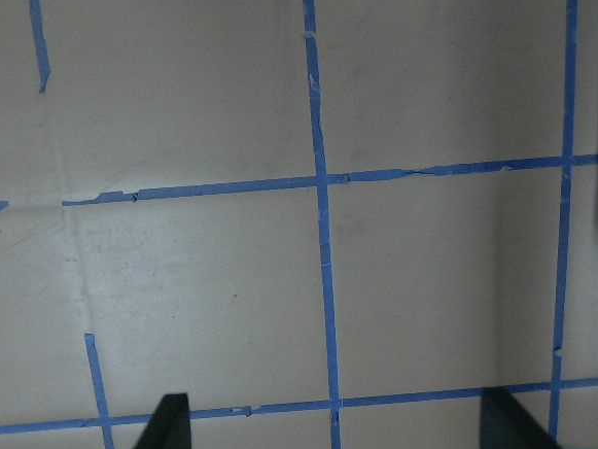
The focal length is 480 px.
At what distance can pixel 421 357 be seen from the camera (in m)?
0.50

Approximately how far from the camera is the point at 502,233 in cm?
47.8

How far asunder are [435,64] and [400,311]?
24.3 centimetres

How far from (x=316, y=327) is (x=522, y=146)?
0.27 m

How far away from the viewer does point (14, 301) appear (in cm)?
47.9

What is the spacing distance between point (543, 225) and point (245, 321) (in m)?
0.32

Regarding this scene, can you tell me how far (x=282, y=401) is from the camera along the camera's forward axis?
1.674 feet

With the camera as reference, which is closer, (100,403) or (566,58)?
(566,58)

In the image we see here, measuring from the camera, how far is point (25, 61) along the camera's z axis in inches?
17.05

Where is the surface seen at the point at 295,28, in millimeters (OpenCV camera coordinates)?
(-3, -177, 434)

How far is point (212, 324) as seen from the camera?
0.49 m

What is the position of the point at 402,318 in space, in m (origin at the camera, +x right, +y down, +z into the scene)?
(0.107, 0.097, 0.494)

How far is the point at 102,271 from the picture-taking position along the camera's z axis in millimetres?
475

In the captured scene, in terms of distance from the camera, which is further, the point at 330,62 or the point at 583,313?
the point at 583,313

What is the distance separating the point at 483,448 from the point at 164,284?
387 mm

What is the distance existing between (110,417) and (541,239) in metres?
0.48

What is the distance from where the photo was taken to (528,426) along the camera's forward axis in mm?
119

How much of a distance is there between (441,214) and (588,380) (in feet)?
0.82

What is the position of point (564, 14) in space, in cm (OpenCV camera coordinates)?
(24.2, -19.1, 43.7)

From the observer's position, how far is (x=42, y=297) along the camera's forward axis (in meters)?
0.48

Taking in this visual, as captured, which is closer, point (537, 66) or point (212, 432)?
point (537, 66)
